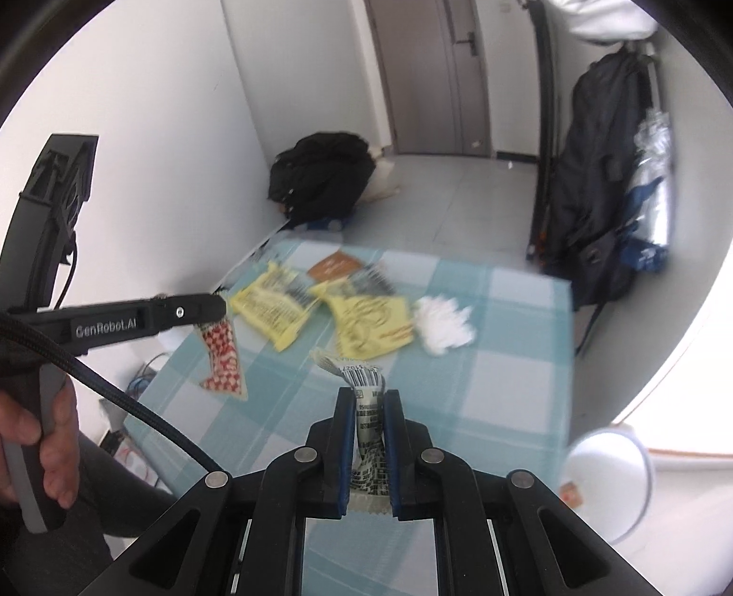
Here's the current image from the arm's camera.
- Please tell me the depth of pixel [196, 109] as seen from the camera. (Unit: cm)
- 80 centimetres.
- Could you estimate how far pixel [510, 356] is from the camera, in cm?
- 24 centimetres.
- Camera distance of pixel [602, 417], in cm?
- 36 centimetres.
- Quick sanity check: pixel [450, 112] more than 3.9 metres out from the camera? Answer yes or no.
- No.
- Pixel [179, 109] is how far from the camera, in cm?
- 73 centimetres.
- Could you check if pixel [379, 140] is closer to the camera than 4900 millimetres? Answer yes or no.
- Yes.
